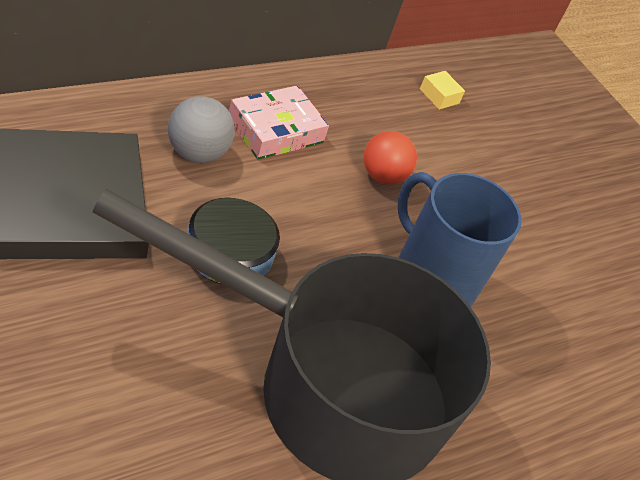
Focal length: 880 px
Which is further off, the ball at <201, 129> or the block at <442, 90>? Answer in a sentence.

The block is further away.

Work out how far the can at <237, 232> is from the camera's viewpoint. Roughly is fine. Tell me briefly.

About 81cm.

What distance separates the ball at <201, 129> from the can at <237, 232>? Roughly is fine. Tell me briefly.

About 12cm, straight-line.

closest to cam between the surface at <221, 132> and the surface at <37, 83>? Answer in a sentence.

That would be the surface at <221, 132>.

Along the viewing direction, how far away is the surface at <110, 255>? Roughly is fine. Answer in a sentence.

The camera is 79cm from the surface at <110, 255>.

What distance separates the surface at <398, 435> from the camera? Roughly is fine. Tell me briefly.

64cm.

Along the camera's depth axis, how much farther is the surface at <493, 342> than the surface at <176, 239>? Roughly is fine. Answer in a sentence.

I'd say 16cm.

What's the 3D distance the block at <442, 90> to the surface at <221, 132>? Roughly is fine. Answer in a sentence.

They're about 32cm apart.

